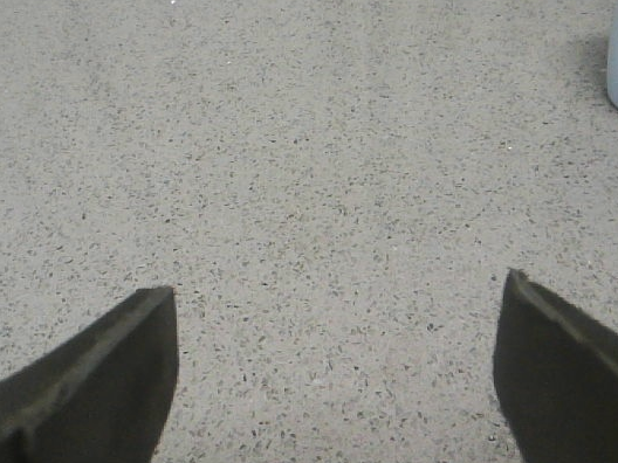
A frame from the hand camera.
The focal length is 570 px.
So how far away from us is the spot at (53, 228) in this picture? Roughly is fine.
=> 0.32 m
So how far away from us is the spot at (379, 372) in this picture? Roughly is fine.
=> 0.25 m
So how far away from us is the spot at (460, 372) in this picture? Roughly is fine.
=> 0.25 m
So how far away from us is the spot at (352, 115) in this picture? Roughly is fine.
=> 0.36 m
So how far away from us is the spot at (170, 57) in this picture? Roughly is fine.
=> 0.41 m
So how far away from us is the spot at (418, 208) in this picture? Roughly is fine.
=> 0.31 m
